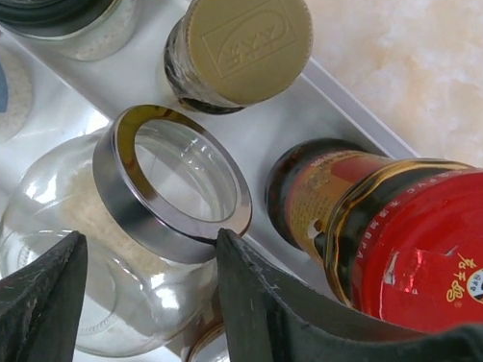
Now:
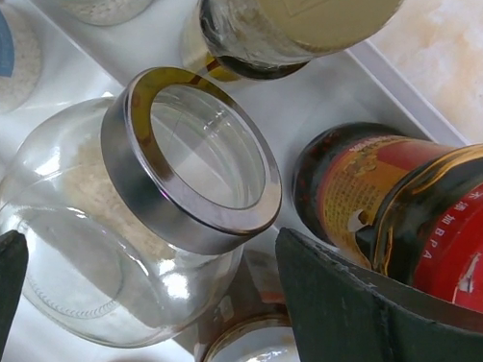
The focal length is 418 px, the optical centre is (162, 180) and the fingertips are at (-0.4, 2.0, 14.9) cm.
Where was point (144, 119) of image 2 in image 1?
[129, 152]
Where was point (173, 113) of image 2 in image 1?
[154, 144]
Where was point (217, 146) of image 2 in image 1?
[194, 169]
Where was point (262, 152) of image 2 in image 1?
[232, 172]
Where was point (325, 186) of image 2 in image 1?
[291, 198]
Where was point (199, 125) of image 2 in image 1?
[177, 152]
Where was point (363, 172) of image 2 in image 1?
[319, 185]
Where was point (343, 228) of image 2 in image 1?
[305, 235]
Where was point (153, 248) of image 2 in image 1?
[145, 264]
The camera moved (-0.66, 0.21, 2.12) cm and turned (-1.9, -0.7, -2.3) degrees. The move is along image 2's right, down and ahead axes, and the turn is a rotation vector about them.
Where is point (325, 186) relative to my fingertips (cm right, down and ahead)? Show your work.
Same point in image 1: (291, 198)
Lens distortion: small
Corrected for the turn = (291, 198) rotated by (1.9, 0.7, 2.3) degrees = (296, 189)
Shift in x = 296 - 325 = -29 px
Pixels from centre = 296 - 162 = 134 px
Depth = (focal length * move right - pixels from centre * move ahead) / shift = (418 * (-0.66) - 134 * 2.12) / (-29) = (-275.88 - 284.08) / (-29) = -559.96 / (-29) = 19.3 cm
Right of the camera = (x - centre x) * depth / focal length = (325 - 162) * 19.3 / 418 = 7.5 cm
Down from the camera = (y - centre y) * depth / focal length = (186 - 180) * 19.3 / 418 = 0.3 cm
Offset = (right, down, depth) - fingertips = (7.5, 0.3, 19.3) - (-0.4, 2.0, 14.9) = (7.9, -1.7, 4.4) cm
If I closed now, would that point be between the fingertips? no
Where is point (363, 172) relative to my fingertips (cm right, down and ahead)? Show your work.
Same point in image 1: (319, 185)
Lens distortion: small
Corrected for the turn = (319, 185) rotated by (1.9, 0.7, 2.3) degrees = (325, 178)
Shift in x = 325 - 363 = -38 px
Pixels from centre = 325 - 162 = 163 px
Depth = (focal length * move right - pixels from centre * move ahead) / shift = (418 * (-0.66) - 163 * 2.12) / (-38) = (-275.88 - 345.56) / (-38) = -621.44 / (-38) = 16.4 cm
Right of the camera = (x - centre x) * depth / focal length = (363 - 162) * 16.4 / 418 = 7.9 cm
Down from the camera = (y - centre y) * depth / focal length = (172 - 180) * 16.4 / 418 = -0.3 cm
Offset = (right, down, depth) - fingertips = (7.9, -0.3, 16.4) - (-0.4, 2.0, 14.9) = (8.3, -2.3, 1.5) cm
If I closed now, would that point be between the fingertips? no
